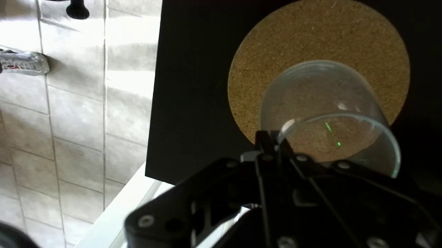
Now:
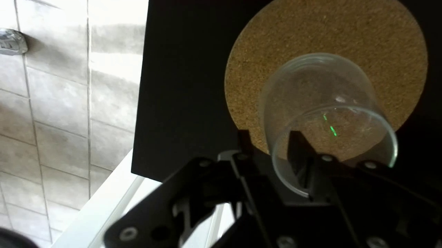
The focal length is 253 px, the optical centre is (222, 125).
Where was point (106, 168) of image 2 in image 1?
[120, 182]
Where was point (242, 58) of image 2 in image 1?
[242, 66]
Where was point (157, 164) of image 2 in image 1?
[169, 167]
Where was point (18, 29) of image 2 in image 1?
[41, 51]
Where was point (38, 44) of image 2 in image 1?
[59, 65]
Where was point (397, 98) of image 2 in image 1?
[385, 98]
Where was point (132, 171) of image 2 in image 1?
[146, 175]
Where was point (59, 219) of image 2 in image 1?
[74, 233]
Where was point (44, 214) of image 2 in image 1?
[60, 228]
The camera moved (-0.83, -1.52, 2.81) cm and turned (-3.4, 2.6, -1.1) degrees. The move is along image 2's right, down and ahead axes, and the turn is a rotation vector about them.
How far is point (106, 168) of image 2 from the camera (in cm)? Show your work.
In image 1: (120, 182)
Lens distortion: small
Without the rotation = (120, 182) rotated by (3.4, -2.6, 1.1) degrees = (107, 165)
Disparity in y = 165 - 168 = -3 px, too small to triangulate
Depth ≈ 143.9 cm
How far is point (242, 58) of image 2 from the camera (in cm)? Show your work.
In image 1: (242, 66)
Lens distortion: small
Without the rotation = (242, 66) rotated by (3.4, -2.6, 1.1) degrees = (232, 50)
Disparity in x = 232 - 242 = -10 px
Pixels from centre = 232 - 222 = 10 px
Depth = (focal length * move right - pixels from centre * move ahead) / disparity = (253 * (-0.83) - 10 * 2.81) / (-10) = (-209.99 - 28.1) / (-10) = -238.09 / (-10) = 23.8 cm
